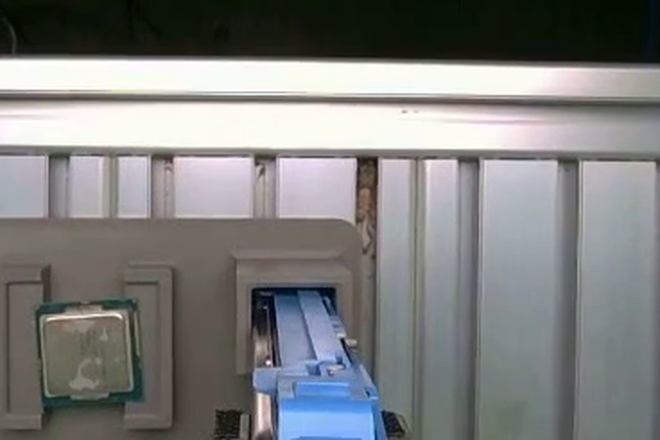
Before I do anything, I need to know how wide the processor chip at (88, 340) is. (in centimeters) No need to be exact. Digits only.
4

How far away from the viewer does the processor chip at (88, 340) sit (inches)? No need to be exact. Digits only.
10

